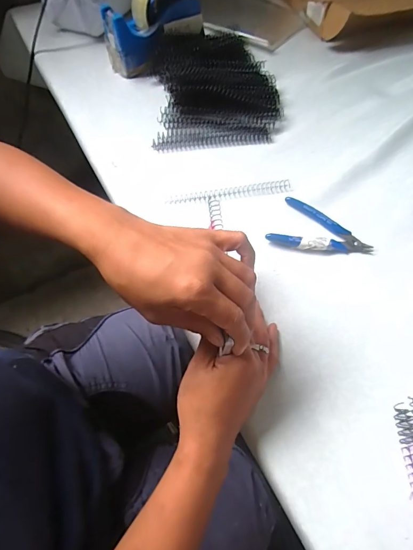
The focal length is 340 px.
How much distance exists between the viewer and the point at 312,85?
0.53 metres

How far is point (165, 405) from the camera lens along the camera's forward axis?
0.47 m

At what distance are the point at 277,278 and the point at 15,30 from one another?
749mm

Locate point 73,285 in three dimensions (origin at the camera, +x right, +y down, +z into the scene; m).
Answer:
(-0.475, 0.031, 1.320)

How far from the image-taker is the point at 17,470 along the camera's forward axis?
0.25 metres

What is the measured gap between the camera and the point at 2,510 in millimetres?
231

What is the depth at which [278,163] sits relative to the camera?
0.45m

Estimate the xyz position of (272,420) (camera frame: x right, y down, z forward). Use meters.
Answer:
(0.063, 0.132, 0.319)

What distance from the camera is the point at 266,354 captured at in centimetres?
32.1

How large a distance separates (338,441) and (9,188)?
345mm

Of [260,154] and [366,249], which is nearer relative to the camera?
[366,249]

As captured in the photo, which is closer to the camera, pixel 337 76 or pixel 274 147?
pixel 274 147

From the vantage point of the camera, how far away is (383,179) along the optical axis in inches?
17.21

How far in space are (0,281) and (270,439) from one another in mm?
1207

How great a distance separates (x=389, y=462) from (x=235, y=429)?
14.1 cm

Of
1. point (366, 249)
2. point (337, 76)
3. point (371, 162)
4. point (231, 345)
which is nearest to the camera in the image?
point (231, 345)

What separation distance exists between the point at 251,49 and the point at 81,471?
25.37 inches

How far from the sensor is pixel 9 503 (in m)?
0.24

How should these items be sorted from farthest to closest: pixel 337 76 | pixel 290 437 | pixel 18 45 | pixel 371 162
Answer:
pixel 18 45 → pixel 337 76 → pixel 371 162 → pixel 290 437

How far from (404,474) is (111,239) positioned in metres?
0.31

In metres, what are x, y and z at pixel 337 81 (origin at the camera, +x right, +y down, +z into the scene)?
(0.214, -0.316, 0.515)

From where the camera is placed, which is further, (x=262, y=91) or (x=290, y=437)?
(x=262, y=91)

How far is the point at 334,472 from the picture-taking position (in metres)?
0.30
